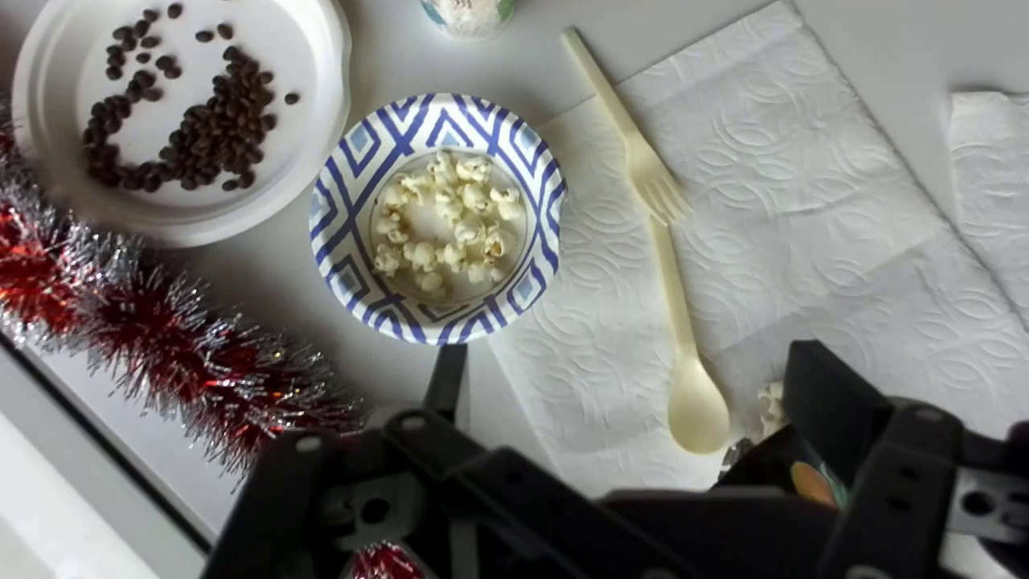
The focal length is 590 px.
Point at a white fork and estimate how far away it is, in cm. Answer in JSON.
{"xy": [640, 152], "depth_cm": 37.4}
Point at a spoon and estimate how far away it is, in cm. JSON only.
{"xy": [698, 406], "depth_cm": 34.0}
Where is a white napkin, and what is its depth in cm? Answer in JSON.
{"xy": [764, 152], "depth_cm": 37.2}
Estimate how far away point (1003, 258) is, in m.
0.35
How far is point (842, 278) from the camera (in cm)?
35.5
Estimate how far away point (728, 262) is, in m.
0.36
